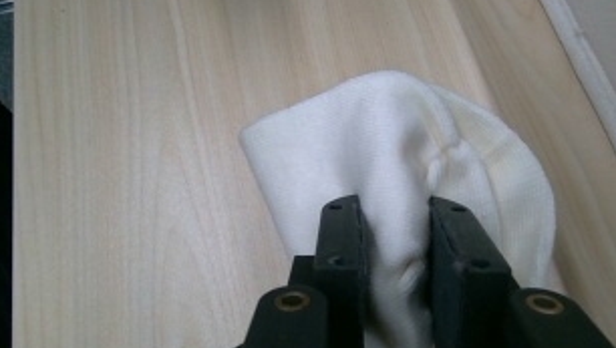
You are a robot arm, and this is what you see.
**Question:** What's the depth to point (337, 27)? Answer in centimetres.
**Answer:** Close to 20.3cm.

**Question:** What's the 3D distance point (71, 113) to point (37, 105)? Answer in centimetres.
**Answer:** It's about 1.8cm.

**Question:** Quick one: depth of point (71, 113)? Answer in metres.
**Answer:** Somewhere near 0.210m.

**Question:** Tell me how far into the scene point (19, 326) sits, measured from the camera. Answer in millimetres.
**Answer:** About 176mm from the camera.

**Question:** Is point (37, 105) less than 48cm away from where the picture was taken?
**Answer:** Yes

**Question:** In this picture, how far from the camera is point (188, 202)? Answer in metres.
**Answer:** 0.183m from the camera.

